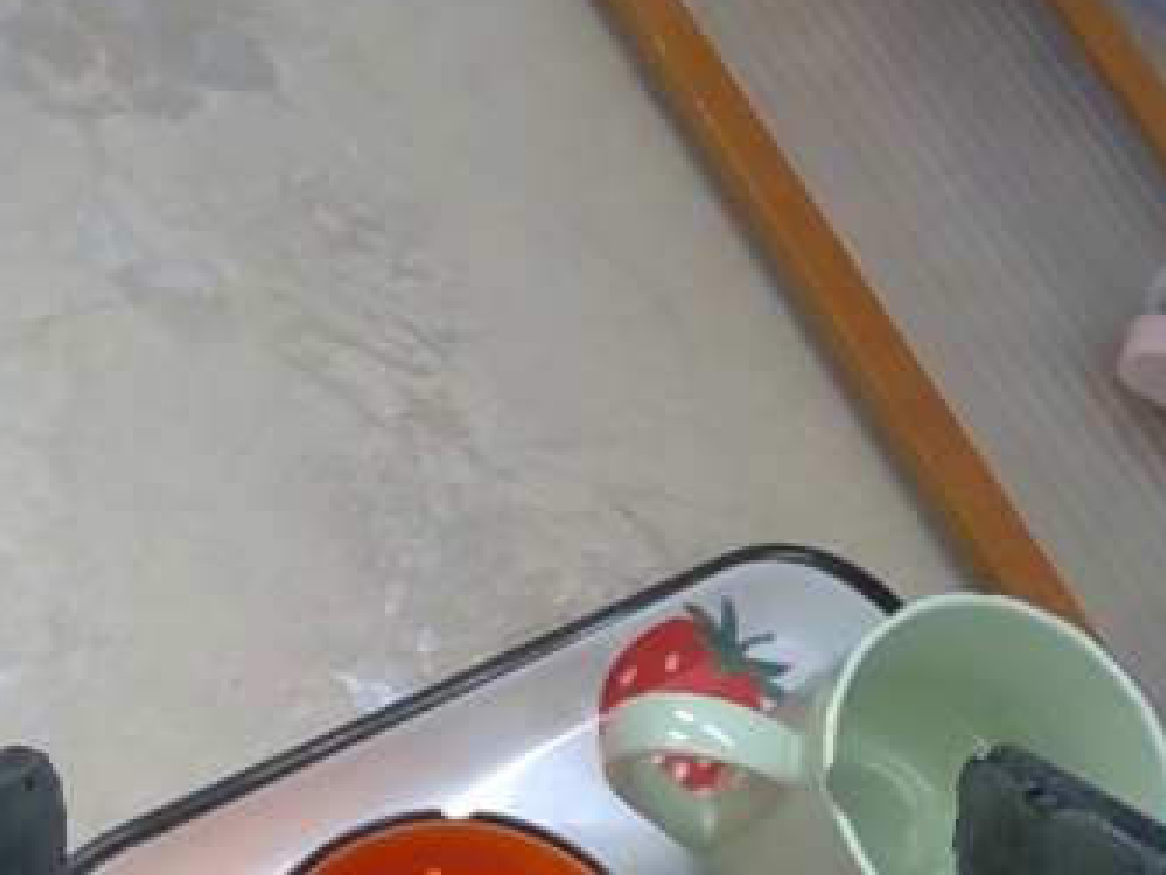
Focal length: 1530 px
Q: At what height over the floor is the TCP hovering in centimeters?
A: 22.8 centimeters.
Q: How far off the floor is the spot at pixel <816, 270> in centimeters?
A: 1.7 centimeters.
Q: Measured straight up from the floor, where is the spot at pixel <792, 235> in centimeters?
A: 1.7 centimeters.
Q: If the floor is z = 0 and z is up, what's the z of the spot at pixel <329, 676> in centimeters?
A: 0.0 centimeters.
